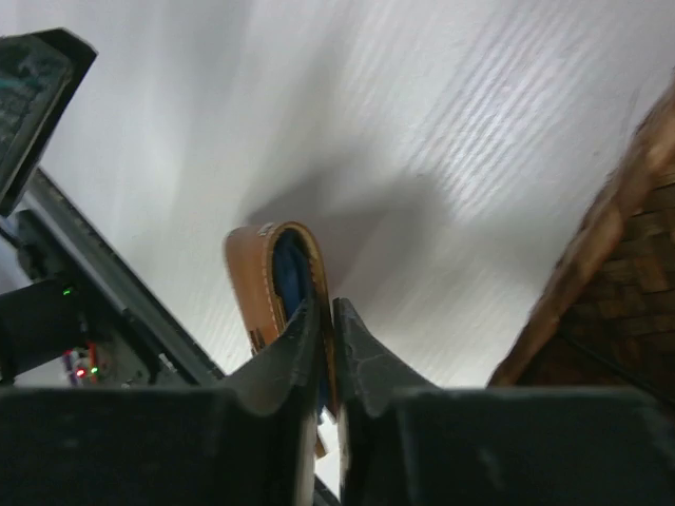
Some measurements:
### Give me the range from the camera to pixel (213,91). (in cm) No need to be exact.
Approximately 23 cm.

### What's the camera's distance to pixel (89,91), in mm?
About 291 mm.

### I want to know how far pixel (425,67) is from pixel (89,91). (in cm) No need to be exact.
It's about 23 cm.

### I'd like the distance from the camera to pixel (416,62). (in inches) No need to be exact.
Roughly 6 in.

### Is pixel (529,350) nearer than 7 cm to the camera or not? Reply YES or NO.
NO

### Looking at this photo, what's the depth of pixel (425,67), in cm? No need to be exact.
About 16 cm.

